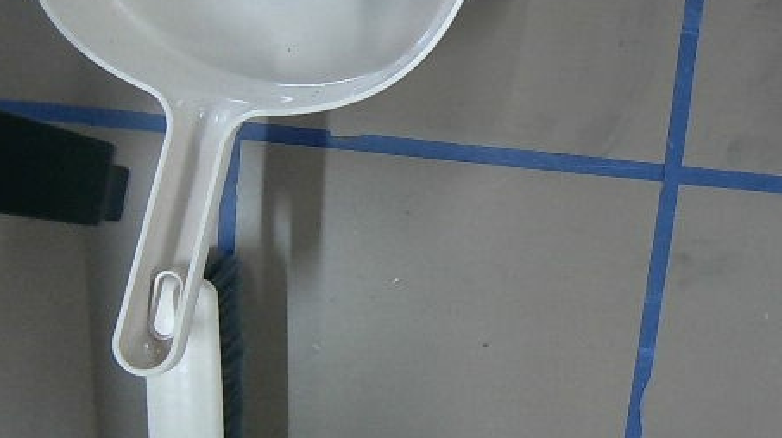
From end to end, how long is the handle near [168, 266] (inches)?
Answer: 5.1
